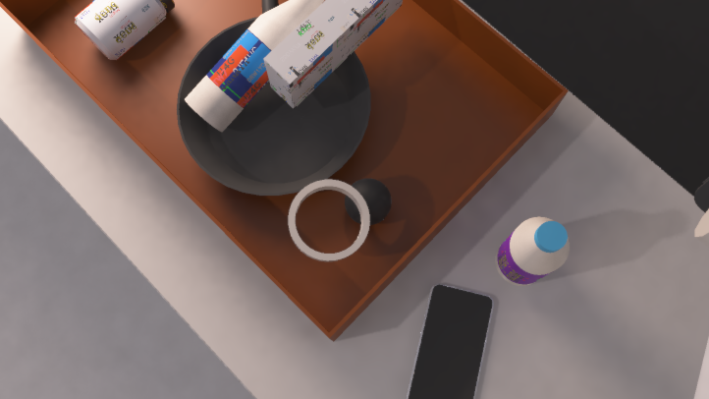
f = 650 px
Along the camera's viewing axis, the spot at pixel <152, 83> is 86.8 cm out.
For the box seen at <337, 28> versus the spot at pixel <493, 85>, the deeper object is the spot at pixel <493, 85>.
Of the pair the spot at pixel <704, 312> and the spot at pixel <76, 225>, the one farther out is the spot at pixel <76, 225>.
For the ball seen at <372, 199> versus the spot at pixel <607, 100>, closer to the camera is the ball seen at <372, 199>.
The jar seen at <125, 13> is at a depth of 82.3 cm.
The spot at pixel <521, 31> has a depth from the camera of 145.8 cm.
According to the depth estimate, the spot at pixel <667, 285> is 77.8 cm from the camera.
